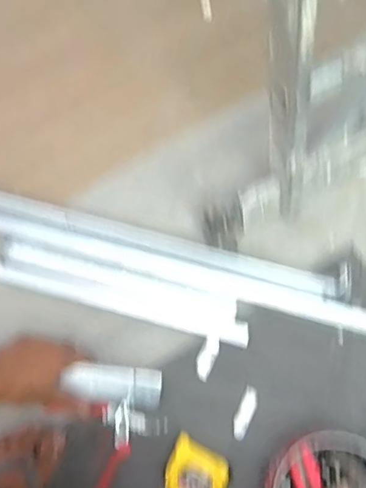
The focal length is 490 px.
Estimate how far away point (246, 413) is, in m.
0.71
